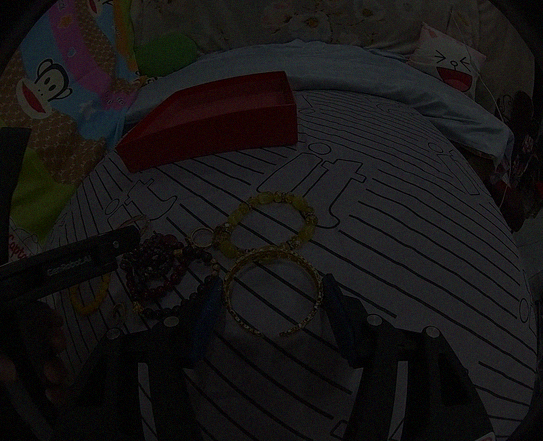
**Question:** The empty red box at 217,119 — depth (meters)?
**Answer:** Around 0.199 metres.

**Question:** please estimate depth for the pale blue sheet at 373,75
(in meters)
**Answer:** Around 0.381 metres.

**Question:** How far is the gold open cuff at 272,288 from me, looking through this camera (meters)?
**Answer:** Around 0.135 metres.

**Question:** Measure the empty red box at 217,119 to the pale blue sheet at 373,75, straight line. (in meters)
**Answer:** Around 0.454 metres.

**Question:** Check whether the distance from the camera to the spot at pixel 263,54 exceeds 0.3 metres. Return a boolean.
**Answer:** True

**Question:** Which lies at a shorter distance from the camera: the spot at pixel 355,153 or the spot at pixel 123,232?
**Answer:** The spot at pixel 123,232.

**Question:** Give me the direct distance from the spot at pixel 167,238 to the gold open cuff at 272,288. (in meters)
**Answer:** Around 0.096 metres.

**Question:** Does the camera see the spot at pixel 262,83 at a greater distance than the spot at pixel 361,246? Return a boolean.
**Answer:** True

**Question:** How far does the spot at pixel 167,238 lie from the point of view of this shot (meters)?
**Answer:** Around 0.161 metres.

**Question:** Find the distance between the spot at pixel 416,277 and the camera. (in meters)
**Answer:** Around 0.122 metres.

